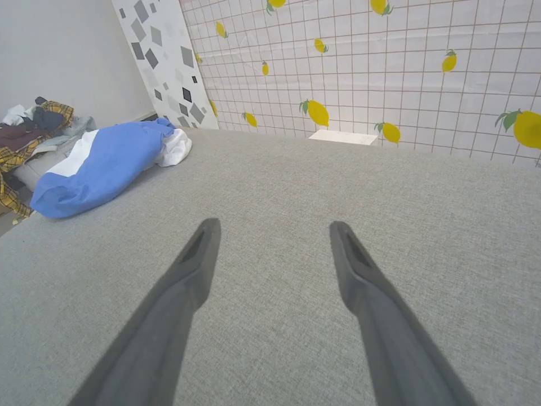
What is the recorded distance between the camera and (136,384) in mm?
55

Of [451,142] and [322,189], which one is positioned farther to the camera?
[451,142]

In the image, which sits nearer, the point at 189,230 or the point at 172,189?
the point at 189,230

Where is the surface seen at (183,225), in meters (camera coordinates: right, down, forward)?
(-0.098, 0.026, 0.314)

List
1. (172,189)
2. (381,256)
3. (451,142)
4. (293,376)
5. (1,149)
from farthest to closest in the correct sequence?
1. (1,149)
2. (451,142)
3. (172,189)
4. (381,256)
5. (293,376)

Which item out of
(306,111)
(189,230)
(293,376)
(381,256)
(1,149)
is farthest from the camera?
(1,149)

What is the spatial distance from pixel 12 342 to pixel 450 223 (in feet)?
1.365

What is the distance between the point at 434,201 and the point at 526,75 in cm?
59.5

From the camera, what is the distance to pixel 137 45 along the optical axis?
1.401m

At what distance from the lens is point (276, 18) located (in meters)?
0.877

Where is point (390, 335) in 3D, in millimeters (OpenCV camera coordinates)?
(28, 31, 66)

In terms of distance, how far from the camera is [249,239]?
0.894 ft

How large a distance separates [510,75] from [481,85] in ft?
0.188

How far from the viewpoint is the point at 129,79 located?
1.878 m

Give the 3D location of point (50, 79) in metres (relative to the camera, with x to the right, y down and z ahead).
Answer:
(-1.289, -0.723, 1.562)

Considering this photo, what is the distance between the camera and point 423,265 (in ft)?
0.696

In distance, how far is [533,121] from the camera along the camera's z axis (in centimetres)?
63.9

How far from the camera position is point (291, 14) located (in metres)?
0.844

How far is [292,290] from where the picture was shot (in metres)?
0.217

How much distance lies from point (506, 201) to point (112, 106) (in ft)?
7.090

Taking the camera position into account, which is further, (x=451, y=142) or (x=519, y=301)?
(x=451, y=142)

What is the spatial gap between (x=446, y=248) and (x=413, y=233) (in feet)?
0.088

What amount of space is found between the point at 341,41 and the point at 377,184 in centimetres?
67.1
